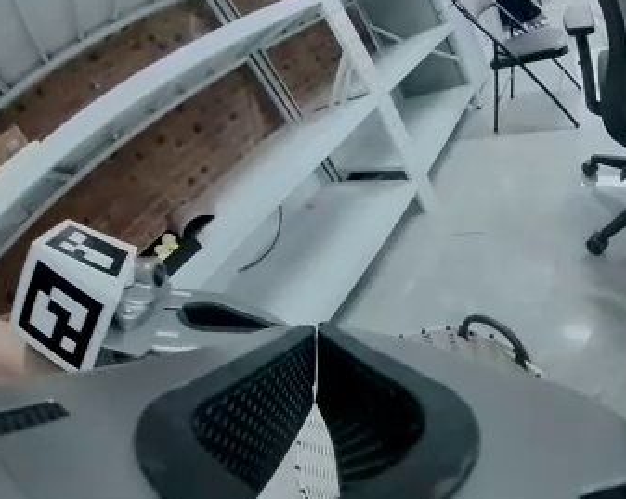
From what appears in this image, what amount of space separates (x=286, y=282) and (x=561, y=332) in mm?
920

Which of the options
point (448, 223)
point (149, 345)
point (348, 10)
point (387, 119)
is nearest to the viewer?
point (149, 345)

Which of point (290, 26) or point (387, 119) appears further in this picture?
point (290, 26)

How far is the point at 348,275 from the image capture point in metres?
0.993

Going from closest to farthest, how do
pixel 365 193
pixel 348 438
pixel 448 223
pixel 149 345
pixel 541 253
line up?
1. pixel 348 438
2. pixel 149 345
3. pixel 541 253
4. pixel 448 223
5. pixel 365 193

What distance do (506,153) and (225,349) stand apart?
4.970 ft

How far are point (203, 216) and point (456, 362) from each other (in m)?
0.889

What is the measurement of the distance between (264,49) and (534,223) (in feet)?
4.739

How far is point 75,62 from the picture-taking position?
765 mm

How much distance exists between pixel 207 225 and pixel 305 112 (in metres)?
0.906

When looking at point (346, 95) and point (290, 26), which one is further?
point (290, 26)

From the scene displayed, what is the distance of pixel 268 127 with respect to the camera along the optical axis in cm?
136.8

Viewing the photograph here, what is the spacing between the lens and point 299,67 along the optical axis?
1.400 metres

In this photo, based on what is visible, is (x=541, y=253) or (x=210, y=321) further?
(x=541, y=253)

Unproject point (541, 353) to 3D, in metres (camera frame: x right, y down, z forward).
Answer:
(0.589, 0.302, 0.621)

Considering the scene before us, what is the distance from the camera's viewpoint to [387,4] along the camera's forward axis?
136.2 cm

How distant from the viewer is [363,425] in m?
0.086

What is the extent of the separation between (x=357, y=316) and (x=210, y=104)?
3.700ft

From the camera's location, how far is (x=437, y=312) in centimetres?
89.0

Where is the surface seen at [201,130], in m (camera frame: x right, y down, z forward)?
(-0.523, -0.532, 1.165)

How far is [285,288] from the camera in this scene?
110.6 cm

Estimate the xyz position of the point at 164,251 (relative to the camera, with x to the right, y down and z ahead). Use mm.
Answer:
(-411, 17, 740)

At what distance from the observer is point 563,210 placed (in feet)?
2.630
